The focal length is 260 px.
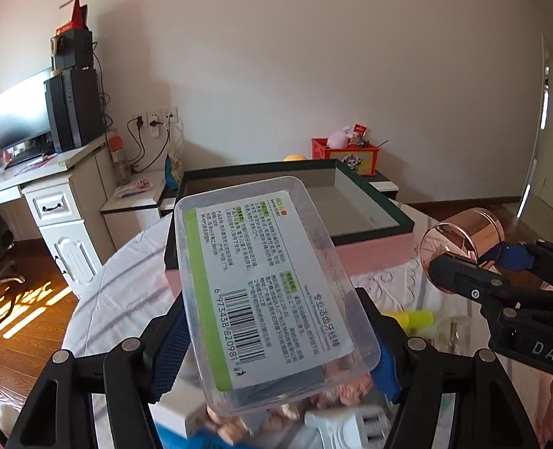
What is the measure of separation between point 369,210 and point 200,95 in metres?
1.18

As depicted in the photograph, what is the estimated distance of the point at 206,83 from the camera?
1179 mm

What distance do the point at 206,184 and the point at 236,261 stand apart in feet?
1.21

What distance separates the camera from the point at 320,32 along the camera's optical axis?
1.13 metres

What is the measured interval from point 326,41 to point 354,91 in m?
0.34

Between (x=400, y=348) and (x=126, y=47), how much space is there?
1.55 meters

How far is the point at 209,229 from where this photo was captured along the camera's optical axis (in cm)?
9.8

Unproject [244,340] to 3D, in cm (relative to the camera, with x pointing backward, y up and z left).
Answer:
(-7.3, -3.5, 0.9)

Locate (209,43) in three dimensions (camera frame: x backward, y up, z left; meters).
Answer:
(-1.069, 0.924, 0.336)

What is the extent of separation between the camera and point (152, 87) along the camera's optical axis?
3.675ft

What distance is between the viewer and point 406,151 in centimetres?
158.6

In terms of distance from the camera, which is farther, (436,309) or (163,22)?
(163,22)

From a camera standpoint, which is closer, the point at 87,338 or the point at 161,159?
the point at 87,338

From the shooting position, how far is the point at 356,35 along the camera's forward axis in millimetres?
1159

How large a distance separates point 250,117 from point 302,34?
0.56 meters

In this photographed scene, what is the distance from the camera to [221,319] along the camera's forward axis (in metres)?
0.08

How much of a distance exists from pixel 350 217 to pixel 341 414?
309 millimetres

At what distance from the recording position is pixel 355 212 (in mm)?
416

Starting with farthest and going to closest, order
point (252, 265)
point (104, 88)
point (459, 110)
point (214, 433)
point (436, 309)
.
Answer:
1. point (459, 110)
2. point (104, 88)
3. point (436, 309)
4. point (214, 433)
5. point (252, 265)

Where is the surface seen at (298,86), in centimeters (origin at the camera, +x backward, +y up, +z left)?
(-127.4, 74.8, -12.1)

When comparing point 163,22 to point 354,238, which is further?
point 163,22

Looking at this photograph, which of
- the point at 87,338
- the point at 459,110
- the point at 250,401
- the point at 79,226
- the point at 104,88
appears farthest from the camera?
the point at 459,110

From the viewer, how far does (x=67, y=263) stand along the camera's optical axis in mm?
953
